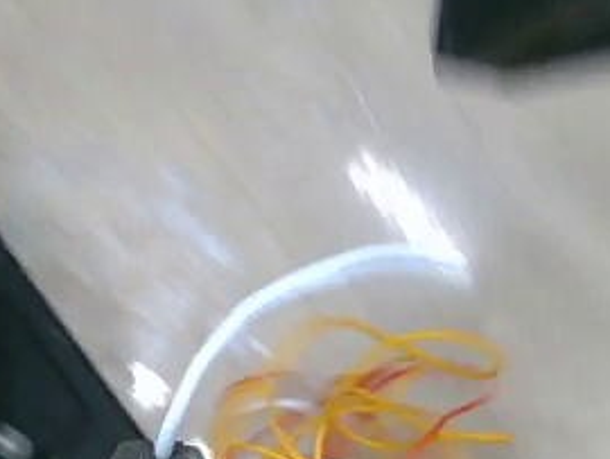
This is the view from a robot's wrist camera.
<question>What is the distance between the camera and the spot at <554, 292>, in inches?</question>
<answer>About 13.9 in.</answer>
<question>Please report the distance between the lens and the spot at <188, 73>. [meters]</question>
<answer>About 0.421 m from the camera.</answer>
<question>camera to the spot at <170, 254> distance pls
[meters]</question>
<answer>Roughly 0.391 m from the viewpoint.</answer>
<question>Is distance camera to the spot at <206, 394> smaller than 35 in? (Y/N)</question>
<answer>Y</answer>
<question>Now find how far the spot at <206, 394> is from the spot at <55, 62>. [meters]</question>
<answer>0.187 m or so.</answer>
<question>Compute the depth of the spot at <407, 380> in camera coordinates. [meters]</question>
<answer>It's about 0.351 m away.</answer>
